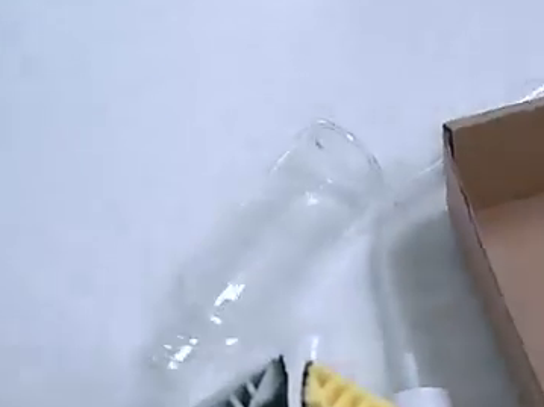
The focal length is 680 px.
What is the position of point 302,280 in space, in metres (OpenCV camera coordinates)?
(0.012, 0.032, 0.282)

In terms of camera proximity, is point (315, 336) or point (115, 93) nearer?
point (315, 336)

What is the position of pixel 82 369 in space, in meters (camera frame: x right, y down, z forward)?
(-0.076, 0.067, 0.280)

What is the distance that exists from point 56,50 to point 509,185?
262 millimetres

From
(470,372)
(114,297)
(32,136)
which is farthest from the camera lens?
(32,136)

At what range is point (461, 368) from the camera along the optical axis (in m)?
0.24

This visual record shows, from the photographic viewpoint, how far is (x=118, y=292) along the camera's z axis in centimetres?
29.8

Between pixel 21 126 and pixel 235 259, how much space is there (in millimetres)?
149

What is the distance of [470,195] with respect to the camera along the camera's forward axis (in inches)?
10.85

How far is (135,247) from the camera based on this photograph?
0.31m

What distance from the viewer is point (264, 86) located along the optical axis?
1.157ft

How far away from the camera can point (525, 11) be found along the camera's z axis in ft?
1.15

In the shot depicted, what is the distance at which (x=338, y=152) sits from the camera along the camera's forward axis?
1.045ft

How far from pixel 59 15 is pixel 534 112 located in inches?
11.31

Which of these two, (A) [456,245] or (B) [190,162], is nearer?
(A) [456,245]

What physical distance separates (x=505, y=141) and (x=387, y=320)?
8.2 centimetres

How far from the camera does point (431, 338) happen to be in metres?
0.26
